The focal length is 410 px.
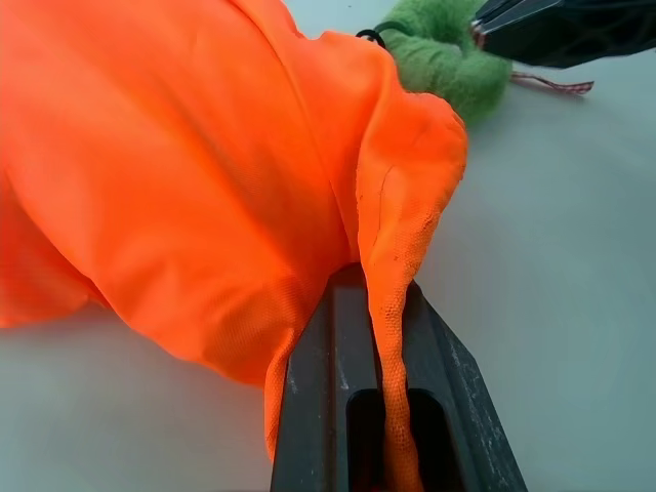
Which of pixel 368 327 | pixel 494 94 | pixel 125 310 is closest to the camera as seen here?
pixel 368 327

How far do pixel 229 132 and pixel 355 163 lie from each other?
31 millimetres

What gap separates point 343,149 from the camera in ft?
0.315

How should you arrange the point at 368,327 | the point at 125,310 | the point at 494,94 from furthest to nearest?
the point at 494,94
the point at 125,310
the point at 368,327

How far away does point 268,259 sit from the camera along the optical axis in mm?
89

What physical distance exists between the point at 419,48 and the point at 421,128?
0.082 metres

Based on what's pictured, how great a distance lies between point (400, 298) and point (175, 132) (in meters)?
0.063

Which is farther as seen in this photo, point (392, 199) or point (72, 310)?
point (72, 310)

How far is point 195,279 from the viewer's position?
0.291 ft

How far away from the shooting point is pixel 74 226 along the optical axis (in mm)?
92

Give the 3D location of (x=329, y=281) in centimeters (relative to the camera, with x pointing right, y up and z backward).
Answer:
(0.0, -0.7, -8.8)

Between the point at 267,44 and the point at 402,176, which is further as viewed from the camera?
the point at 267,44

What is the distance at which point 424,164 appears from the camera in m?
0.087

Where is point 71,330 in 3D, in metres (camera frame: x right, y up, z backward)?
(-0.072, -0.023, -0.113)

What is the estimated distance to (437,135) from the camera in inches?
3.59

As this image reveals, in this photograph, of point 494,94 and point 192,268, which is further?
point 494,94

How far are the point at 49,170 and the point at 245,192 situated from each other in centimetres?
4.6

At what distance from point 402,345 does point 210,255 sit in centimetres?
4.7

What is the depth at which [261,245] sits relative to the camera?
0.292 ft

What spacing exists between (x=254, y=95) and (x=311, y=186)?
0.091 ft

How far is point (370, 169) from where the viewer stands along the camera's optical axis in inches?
3.40

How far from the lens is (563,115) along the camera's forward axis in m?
0.178

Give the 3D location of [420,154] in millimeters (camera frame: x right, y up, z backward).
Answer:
(20, 21, -89)
